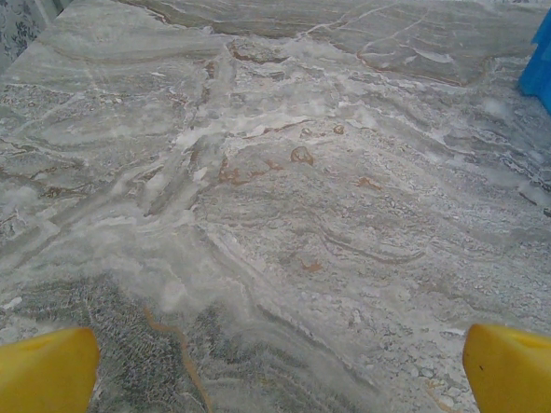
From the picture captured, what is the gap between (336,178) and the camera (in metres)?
0.21

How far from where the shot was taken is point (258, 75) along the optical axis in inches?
10.82

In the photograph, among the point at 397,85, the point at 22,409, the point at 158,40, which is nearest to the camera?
the point at 22,409

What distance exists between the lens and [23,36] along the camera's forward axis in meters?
0.37

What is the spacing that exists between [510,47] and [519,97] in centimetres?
7.1

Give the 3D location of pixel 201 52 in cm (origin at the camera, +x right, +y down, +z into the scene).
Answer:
(-6.0, -12.5, 29.6)

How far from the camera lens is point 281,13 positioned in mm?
338

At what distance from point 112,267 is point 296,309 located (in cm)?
9.1

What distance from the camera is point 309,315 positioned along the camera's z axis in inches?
6.30

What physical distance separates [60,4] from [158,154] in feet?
0.99

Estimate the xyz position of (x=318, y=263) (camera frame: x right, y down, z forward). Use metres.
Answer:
(0.021, 0.027, 0.176)

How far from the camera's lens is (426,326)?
0.513 feet

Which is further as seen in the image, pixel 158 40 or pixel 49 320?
pixel 158 40

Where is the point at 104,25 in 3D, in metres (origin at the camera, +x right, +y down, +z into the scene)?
(-0.154, -0.163, 0.328)

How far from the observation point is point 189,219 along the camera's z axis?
0.633ft

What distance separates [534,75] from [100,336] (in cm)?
30.1

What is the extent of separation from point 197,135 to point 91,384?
169 mm

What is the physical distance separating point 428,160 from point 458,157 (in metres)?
0.02

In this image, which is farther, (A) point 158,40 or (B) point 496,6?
(B) point 496,6

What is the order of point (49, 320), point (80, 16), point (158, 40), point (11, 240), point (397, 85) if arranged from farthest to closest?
point (80, 16), point (158, 40), point (397, 85), point (11, 240), point (49, 320)

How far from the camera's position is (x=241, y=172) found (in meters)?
0.21

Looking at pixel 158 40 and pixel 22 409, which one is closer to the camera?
pixel 22 409

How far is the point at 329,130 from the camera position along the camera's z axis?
0.774 feet
